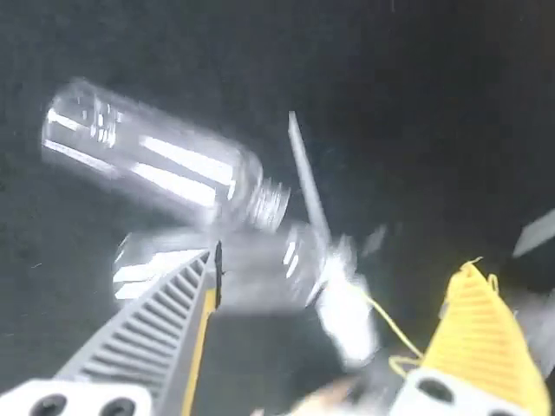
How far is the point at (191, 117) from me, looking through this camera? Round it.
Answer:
about 0.22 m
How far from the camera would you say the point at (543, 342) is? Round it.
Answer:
about 0.22 m
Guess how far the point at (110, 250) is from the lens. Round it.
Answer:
about 0.23 m
